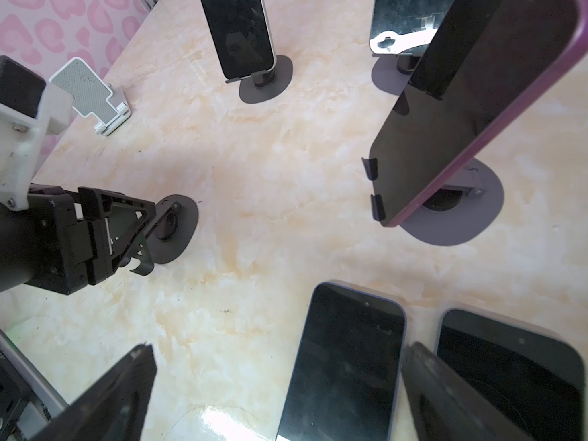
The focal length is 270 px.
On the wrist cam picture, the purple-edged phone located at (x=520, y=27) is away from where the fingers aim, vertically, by 98 mm up.
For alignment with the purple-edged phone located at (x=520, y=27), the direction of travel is right.
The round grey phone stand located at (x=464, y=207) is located 203 mm from the end effector's fingertips.
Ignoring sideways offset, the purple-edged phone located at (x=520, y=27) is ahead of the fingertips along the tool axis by 54 mm.
